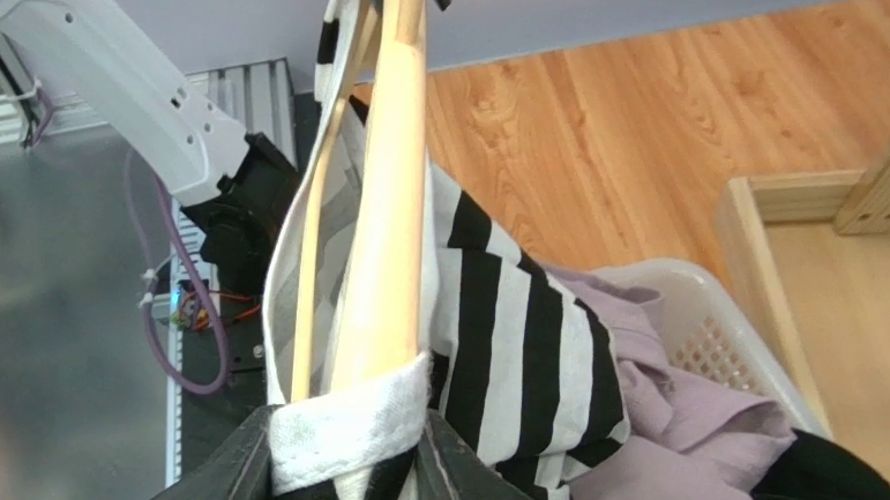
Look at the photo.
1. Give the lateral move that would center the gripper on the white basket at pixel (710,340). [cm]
25.4 centimetres to the right.
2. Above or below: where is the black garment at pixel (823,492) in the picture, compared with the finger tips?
Below.
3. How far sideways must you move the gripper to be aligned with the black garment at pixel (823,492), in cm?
27.6 centimetres to the right.
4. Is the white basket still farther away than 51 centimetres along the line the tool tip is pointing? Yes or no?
No.
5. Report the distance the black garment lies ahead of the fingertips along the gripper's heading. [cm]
12.0 centimetres.
